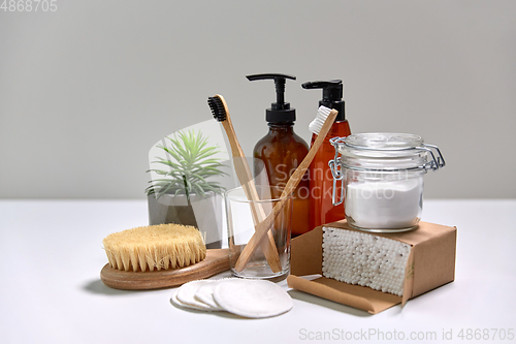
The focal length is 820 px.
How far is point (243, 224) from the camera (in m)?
0.81
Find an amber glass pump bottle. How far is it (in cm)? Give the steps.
Pixel: (282, 152)
Edge pixels: (269, 73), (296, 235)
Apparent size = sqrt((296 - 269)^2 + (235 - 73)^2) = 164 px
Real size: about 17.0 cm
Depth = focal length * real size / apparent size = 820 * 17.0 / 164 = 85.0 cm
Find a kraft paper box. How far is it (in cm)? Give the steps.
Pixel: (367, 299)
Edge pixels: (287, 278), (454, 259)
Apparent size = sqrt((454 - 287)^2 + (278 - 259)^2) = 168 px
Real size: about 15.7 cm
Depth = focal length * real size / apparent size = 820 * 15.7 / 168 = 76.6 cm
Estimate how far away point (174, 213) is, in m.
0.86
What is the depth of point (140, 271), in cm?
79.8
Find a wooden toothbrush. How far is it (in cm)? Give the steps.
Pixel: (245, 179)
Edge pixels: (216, 96), (278, 272)
Apparent size = sqrt((278 - 216)^2 + (272 - 96)^2) = 187 px
Real size: about 18.5 cm
Depth = focal length * real size / apparent size = 820 * 18.5 / 187 = 81.1 cm
